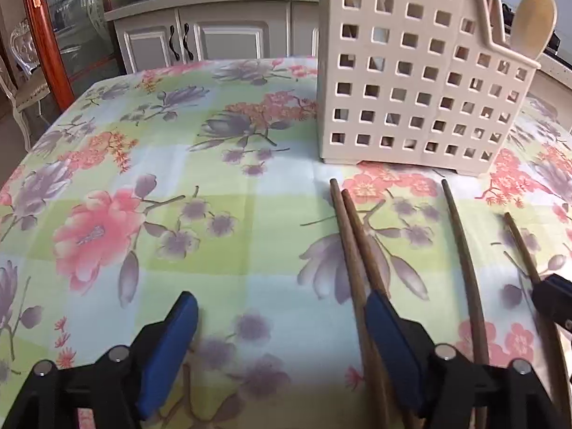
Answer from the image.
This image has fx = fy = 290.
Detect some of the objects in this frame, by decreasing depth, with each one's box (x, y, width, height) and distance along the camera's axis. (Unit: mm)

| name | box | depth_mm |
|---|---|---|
| white kitchen cabinet | [116, 9, 68, 64] | 787 |
| white kitchen cabinet | [179, 1, 111, 59] | 643 |
| white kitchen cabinet | [291, 2, 28, 55] | 557 |

